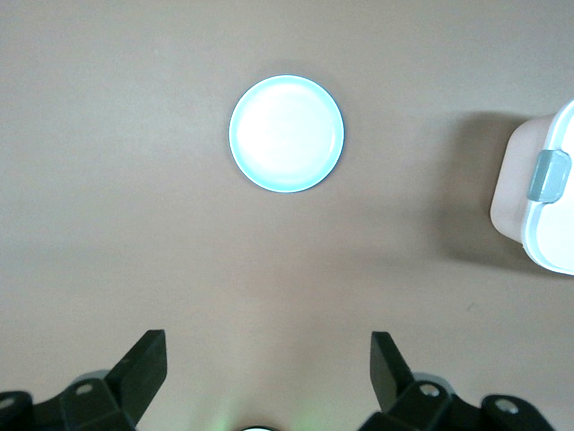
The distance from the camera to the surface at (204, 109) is 578 millimeters.
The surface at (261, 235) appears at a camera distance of 613 millimeters.
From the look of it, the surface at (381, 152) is 583 millimeters from the camera.
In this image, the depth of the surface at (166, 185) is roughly 602 millimeters.
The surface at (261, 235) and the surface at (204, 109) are 234 millimeters apart.
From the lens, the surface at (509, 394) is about 654 millimeters away.
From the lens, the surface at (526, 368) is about 645 millimeters away.
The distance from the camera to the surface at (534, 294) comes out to 620 millimeters.
